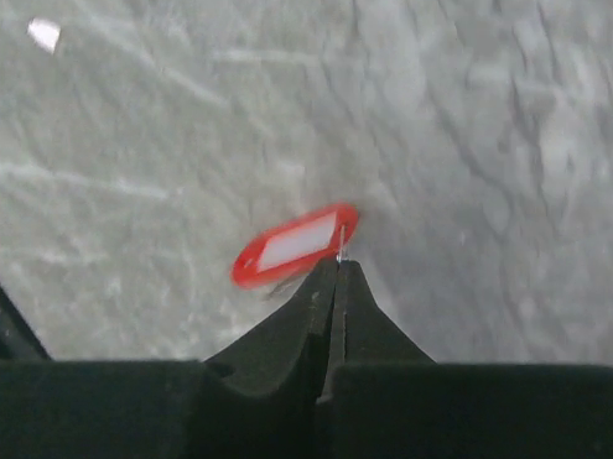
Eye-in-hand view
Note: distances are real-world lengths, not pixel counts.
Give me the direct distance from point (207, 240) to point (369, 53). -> It comes to 0.085 m.
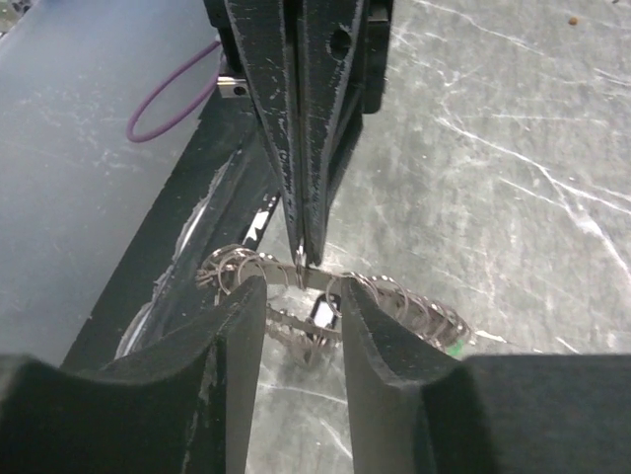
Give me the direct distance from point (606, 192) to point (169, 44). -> It comes to 0.507 m.
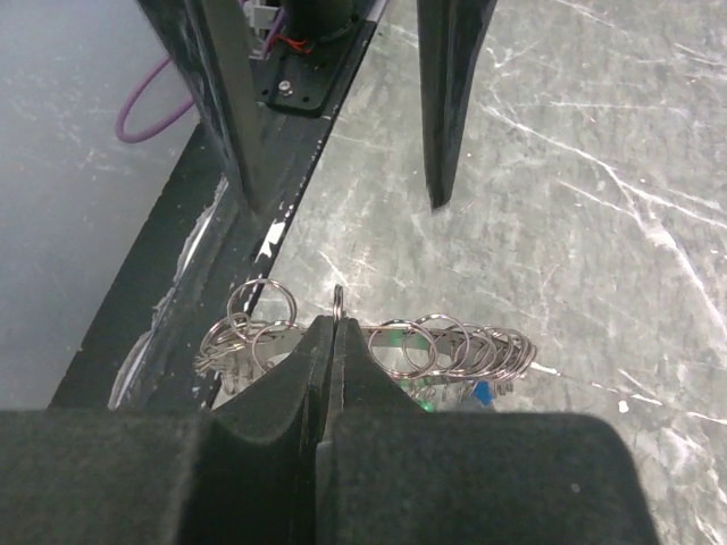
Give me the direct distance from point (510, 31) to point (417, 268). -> It comes to 0.238 m.
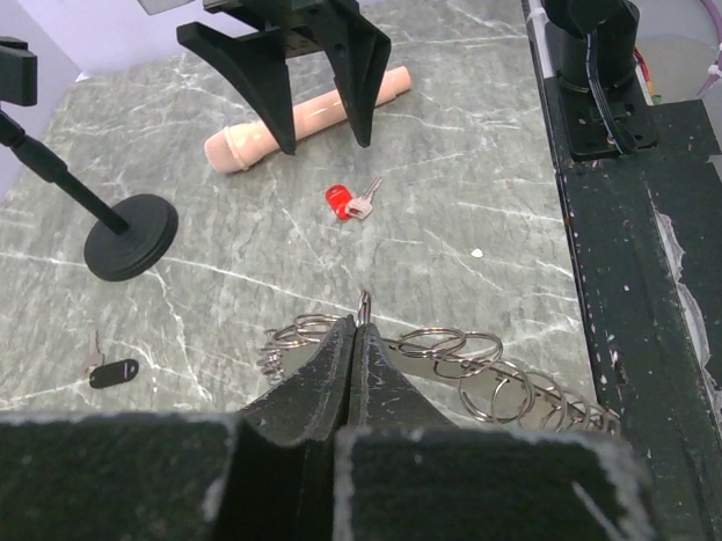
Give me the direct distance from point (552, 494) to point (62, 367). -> It comes to 0.563 m.
